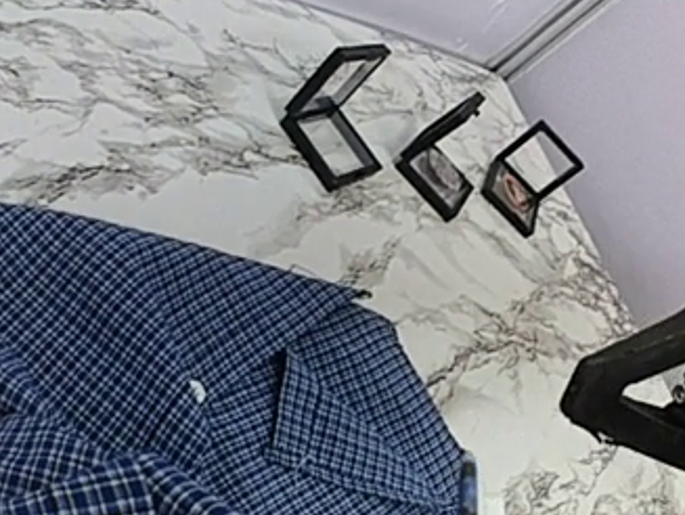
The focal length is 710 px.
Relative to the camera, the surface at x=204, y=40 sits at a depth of 21 inches.
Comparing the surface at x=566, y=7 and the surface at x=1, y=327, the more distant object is the surface at x=566, y=7.
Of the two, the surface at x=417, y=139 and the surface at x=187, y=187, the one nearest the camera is the surface at x=187, y=187.
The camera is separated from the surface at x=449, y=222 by 24 inches.
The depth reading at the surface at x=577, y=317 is 27 inches.
